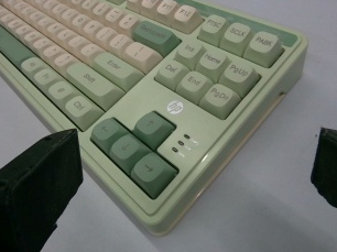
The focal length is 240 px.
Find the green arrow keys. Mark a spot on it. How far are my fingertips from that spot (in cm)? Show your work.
Where the fingertips would meet: at (192, 133), depth ≈ 11.2 cm
Green arrow keys: at (133, 144), depth ≈ 12.9 cm
Forward = object depth - fingertip depth = 12.9 - 11.2 = 1.7 cm
Right of the fingertips ≈ -3.0 cm
Down from the fingertips ≈ 0.7 cm
Straight-line distance = √(forward² + right² + down²) = √(1.7² + (-3.0)² + 0.7²) = 3.5 cm
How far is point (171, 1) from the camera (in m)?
0.187
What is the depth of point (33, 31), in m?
0.216
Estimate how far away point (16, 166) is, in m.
0.065
